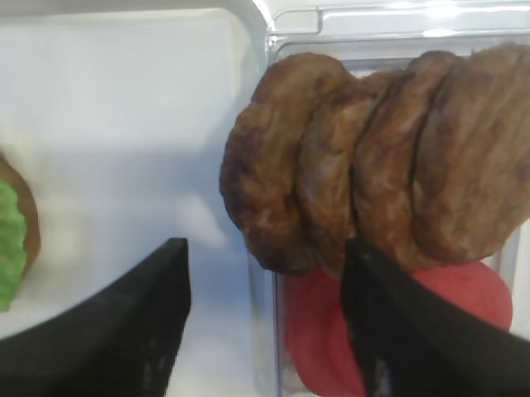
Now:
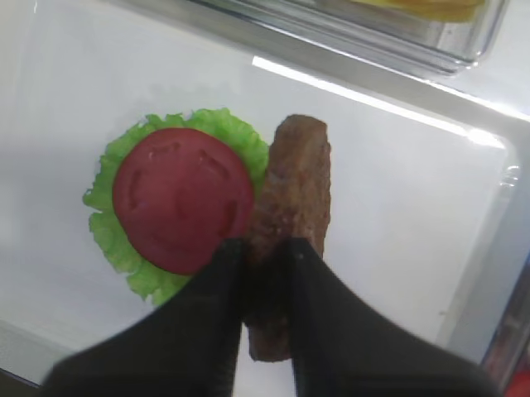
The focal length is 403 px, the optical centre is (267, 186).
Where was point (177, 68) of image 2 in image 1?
out of view
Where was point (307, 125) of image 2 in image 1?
moved
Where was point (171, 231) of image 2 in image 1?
out of view
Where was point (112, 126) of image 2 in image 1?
out of view
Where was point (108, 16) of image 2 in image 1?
out of view
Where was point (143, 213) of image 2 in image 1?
out of view
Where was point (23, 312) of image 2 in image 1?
out of view
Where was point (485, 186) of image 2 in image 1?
[230, 76]
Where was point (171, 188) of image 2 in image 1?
out of view
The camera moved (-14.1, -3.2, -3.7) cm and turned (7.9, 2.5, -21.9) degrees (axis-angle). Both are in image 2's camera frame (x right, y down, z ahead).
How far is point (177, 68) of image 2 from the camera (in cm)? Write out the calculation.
In image 1: out of view, so can't triangulate
Depth ≈ 25.6 cm
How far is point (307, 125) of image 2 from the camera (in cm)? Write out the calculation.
In image 1: it moved, so can't triangulate
Depth ≈ 13.5 cm
